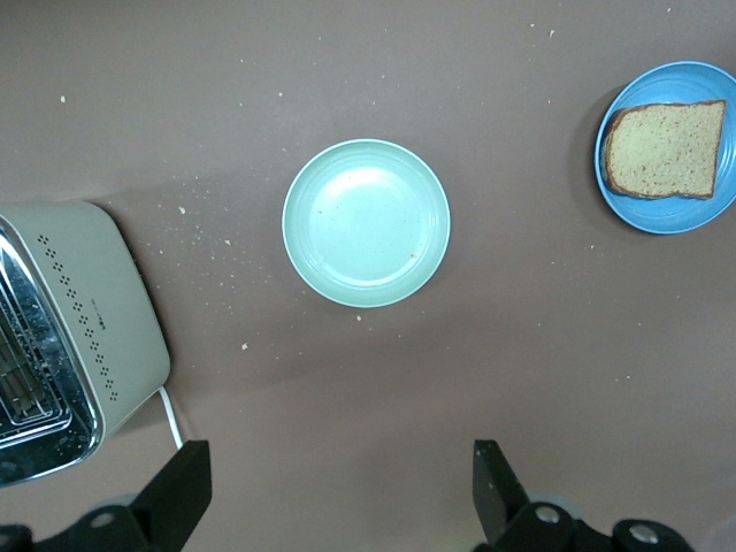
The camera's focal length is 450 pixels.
<question>What's the distance between the spot at pixel (237,91) and the spot at pixel (466,501) (centimeters)? No need to be exact. Digits only.</question>
<answer>62</answer>
<question>Is the camera more than 90 centimeters away from the spot at pixel (251,35)? Return a boolean.</question>
<answer>false</answer>
<question>distance from camera to the spot at pixel (150,206) (centimeters)? No need to be exact. Digits only.</question>
<answer>53</answer>
<question>Where along the depth axis is the spot at pixel (237,91), counting from the camera (centimeters)? No need to be exact. Digits only.</question>
<answer>51</answer>
<question>Say which is nearer to the lens: the spot at pixel (466,501) or the spot at pixel (568,52).</question>
<answer>spot at pixel (568,52)</answer>
<question>What's the depth to the spot at pixel (144,397) (centimeters)? No need to be exact. Digits only.</question>
<answer>49</answer>
<question>What's the camera depth reading for the spot at pixel (331,285) (centimeters)? No need to be exact. Digits only.</question>
<answer>55</answer>
<question>Find the distance between the spot at pixel (331,285) and the spot at pixel (150,206). (in centimeters) No need to be exact. Digits only.</question>
<answer>24</answer>
